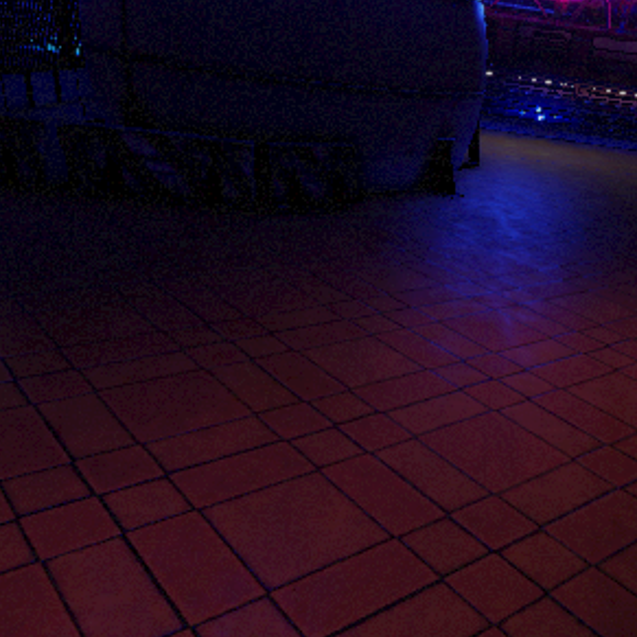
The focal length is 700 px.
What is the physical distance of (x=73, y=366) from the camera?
6.18 metres

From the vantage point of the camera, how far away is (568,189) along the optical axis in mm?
15313

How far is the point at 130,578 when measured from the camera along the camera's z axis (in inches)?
151

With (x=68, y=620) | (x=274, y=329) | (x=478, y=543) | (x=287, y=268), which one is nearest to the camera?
(x=68, y=620)

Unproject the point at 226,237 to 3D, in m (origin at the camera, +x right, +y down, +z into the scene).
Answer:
(-1.13, -0.99, 9.90)

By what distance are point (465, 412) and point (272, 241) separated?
4.84m

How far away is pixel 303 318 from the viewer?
24.4ft

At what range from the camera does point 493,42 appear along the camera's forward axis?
160ft

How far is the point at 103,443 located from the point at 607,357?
485 centimetres

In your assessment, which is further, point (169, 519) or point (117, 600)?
point (169, 519)

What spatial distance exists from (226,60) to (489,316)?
6.49 metres

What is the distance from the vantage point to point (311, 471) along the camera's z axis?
15.9 ft

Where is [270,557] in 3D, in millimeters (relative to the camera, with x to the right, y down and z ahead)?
(-275, 1395, 4016)

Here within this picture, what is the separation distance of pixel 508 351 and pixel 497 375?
0.63 meters

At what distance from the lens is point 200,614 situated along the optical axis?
11.8 feet

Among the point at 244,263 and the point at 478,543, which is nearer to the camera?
the point at 478,543

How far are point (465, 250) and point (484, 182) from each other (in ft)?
17.7

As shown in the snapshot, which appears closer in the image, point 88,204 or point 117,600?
point 117,600

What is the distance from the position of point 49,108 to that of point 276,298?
9945 mm

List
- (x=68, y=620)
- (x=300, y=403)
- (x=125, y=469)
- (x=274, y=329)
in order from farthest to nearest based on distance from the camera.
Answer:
(x=274, y=329) > (x=300, y=403) > (x=125, y=469) > (x=68, y=620)

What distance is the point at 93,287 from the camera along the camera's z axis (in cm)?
787

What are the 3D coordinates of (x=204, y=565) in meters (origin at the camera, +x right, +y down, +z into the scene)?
(-0.63, 1.40, 3.95)

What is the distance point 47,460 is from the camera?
16.0 feet
